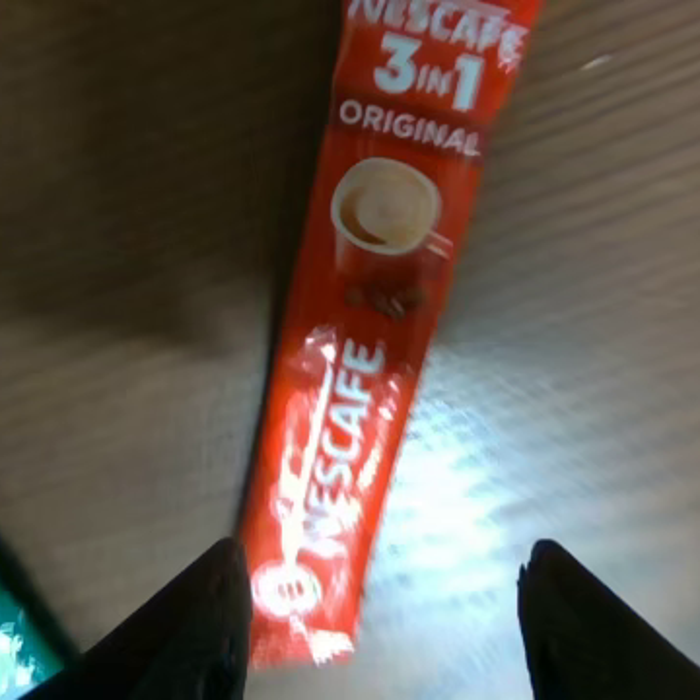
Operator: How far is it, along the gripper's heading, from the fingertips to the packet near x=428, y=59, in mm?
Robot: 43 mm
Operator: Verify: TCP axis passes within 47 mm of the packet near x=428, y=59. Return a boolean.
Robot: false
